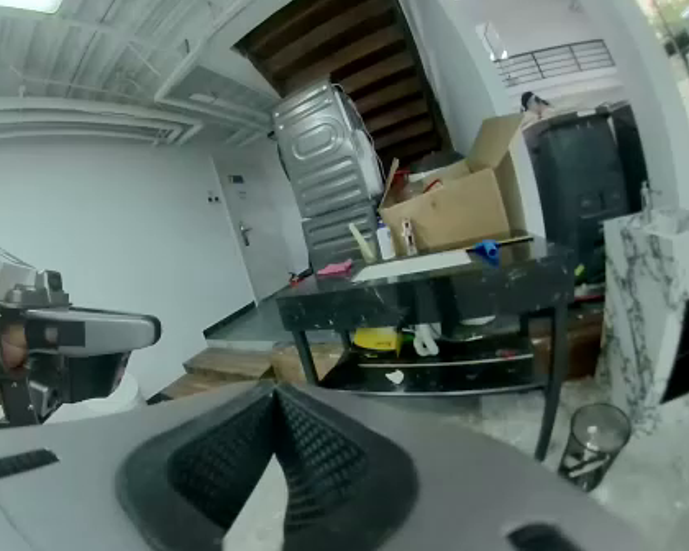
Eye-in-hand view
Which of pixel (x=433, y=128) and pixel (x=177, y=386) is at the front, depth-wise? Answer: Pixel (x=177, y=386)
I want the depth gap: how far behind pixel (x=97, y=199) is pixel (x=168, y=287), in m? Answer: 0.58m
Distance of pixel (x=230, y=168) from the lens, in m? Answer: 2.95m
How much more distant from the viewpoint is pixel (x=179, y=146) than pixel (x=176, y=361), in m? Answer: 0.30m
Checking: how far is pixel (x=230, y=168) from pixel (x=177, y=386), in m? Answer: 2.79m
